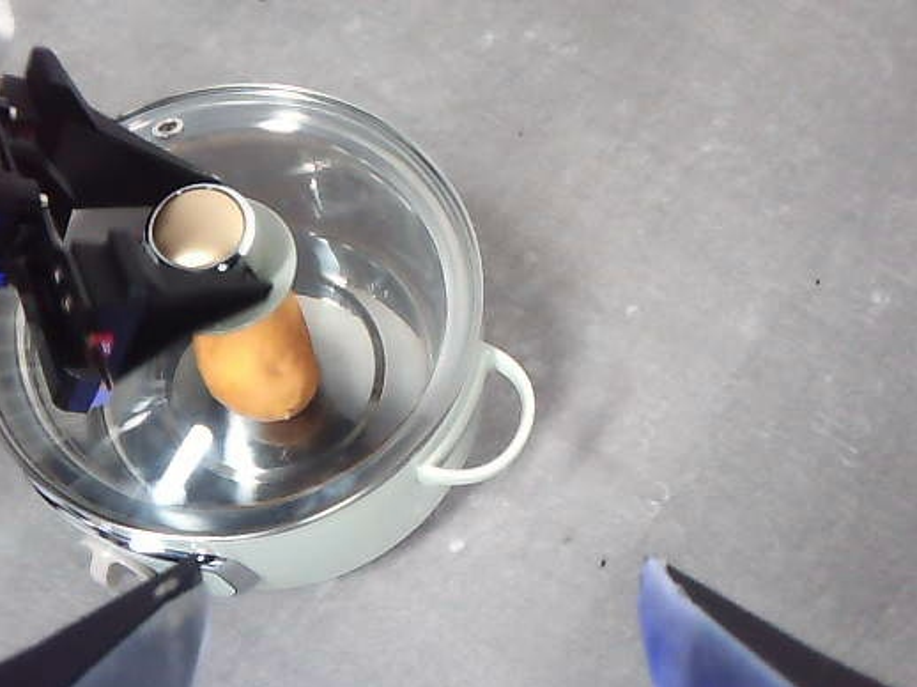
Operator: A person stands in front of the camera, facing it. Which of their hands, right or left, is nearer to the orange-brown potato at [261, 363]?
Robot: right
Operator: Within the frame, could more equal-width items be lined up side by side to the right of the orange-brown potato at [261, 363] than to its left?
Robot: yes
